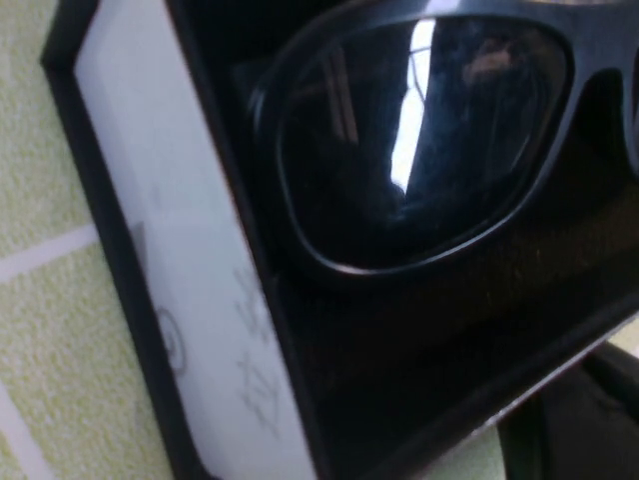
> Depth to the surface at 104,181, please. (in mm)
about 87 mm
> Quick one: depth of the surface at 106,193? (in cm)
about 8.7 cm
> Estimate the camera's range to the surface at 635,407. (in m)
about 0.085 m
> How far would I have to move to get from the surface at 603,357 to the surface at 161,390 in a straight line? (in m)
about 0.069 m
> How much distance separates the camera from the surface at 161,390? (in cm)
about 8.9 cm
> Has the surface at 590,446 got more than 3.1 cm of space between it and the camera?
yes
